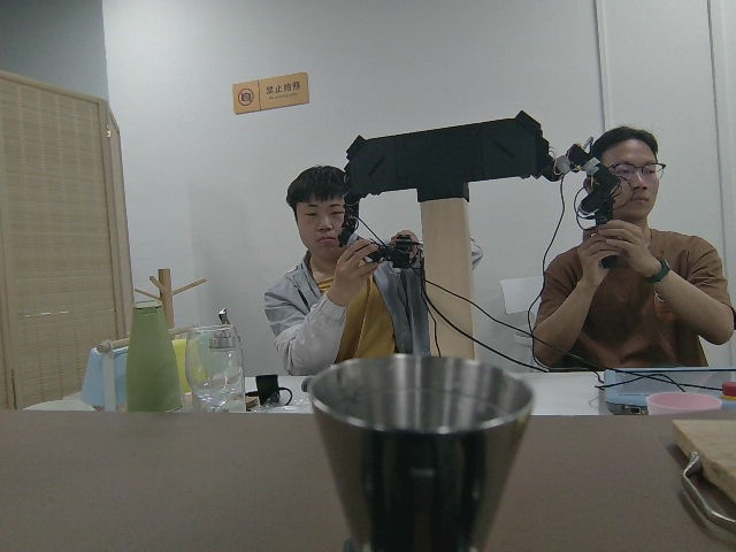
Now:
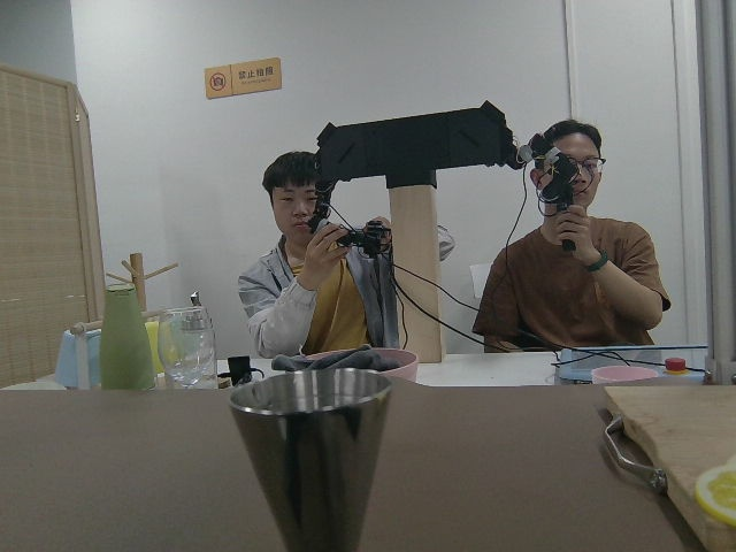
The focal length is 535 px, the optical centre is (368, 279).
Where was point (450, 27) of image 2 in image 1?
[478, 38]
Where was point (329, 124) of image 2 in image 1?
[358, 137]
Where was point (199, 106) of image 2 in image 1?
[227, 121]
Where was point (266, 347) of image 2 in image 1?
[295, 365]
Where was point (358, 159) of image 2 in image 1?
[388, 172]
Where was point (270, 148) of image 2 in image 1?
[296, 164]
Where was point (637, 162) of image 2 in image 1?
[674, 173]
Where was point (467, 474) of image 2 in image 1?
[529, 524]
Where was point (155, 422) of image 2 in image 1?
[182, 451]
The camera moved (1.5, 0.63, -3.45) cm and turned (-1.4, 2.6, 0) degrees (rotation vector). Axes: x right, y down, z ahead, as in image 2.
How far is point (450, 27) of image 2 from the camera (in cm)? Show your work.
In image 1: (478, 38)
Lens distortion: small
With the camera's turn undone = (478, 38) rotated by (1.4, -2.6, 0) degrees = (454, 24)
Shift in x = 454 − 450 = 4 px, too small to triangulate
Depth ≈ 236.0 cm
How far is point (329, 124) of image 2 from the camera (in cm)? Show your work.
In image 1: (358, 137)
Lens distortion: small
With the camera's turn undone = (358, 137) rotated by (1.4, -2.6, 0) degrees = (334, 123)
Shift in x = 334 − 329 = 5 px, too small to triangulate
Depth ≈ 120.8 cm
